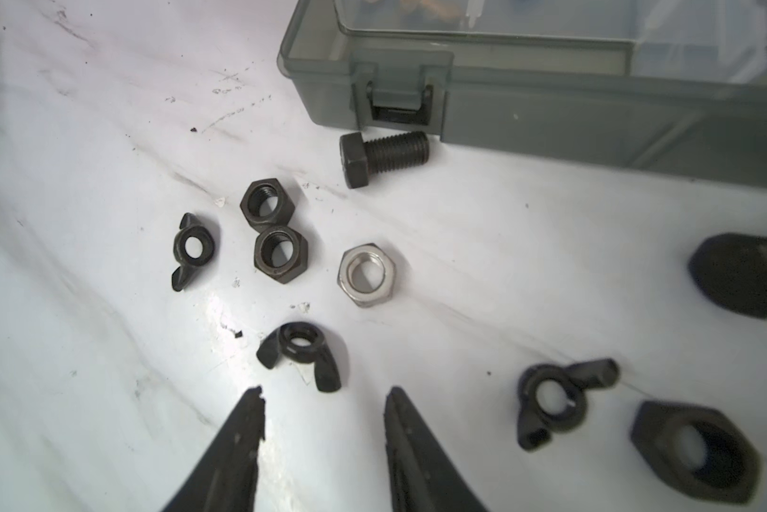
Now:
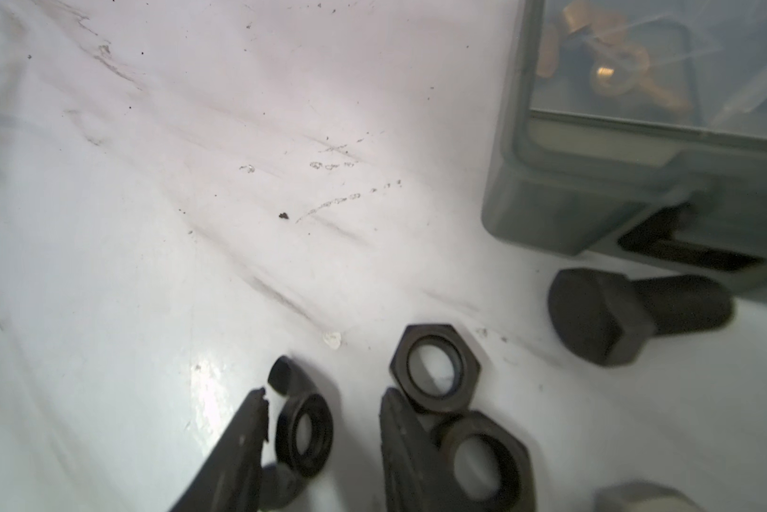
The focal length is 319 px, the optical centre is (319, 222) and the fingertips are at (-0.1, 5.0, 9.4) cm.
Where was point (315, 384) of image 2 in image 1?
[203, 223]
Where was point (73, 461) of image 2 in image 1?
[74, 286]
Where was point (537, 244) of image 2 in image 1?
[341, 126]
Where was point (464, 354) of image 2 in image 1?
[279, 193]
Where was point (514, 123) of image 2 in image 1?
[283, 43]
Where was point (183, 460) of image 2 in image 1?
[136, 278]
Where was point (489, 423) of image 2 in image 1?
[287, 227]
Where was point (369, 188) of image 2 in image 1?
[250, 103]
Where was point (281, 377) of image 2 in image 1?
[183, 222]
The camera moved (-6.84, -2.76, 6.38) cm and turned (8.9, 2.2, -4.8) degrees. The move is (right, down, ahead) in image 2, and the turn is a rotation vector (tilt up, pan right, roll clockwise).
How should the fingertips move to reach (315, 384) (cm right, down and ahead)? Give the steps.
Same point in image 1: (203, 223)
Lens distortion: small
Corrected for the turn = (203, 223) rotated by (-8.9, -2.2, 4.8) degrees = (186, 263)
Shift in x = 186 - 315 = -129 px
Pixels from centre = 186 - 319 = -133 px
Depth = (focal length * move right - pixels from centre * move ahead) / shift = (319 * (-6.84) - (-133) * 6.38) / (-129) = (-2181.96 - (-848.54)) / (-129) = -1333.42 / (-129) = 10.3 cm
Right of the camera ≈ -0.1 cm
Down from the camera ≈ 4.9 cm
From the fingertips = (right, down, depth) - fingertips = (-0.1, 4.9, 10.3) - (-0.1, 5.0, 9.4) = (0.0, -0.1, 0.9) cm
Between the fingers? maybe
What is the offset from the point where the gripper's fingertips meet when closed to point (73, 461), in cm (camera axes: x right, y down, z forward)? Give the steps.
Same point in image 1: (74, 286)
Lens distortion: small
Corrected for the turn = (74, 286) rotated by (-8.9, -2.2, 4.8) degrees = (36, 319)
Shift in y = 319 - 461 = -142 px
Pixels from centre = 319 - 222 = 97 px
Depth = (focal length * move down - pixels from centre * move ahead) / shift = (319 * (-2.76) - 97 * 6.38) / (-142) = (-880.44 - 618.86) / (-142) = -1499.3 / (-142) = 10.6 cm
Right of the camera ≈ -8.2 cm
Down from the camera ≈ 7.5 cm
From the fingertips = (right, down, depth) - fingertips = (-8.2, 7.5, 10.6) - (-0.1, 5.0, 9.4) = (-8.1, 2.5, 1.2) cm
Between the fingers? no
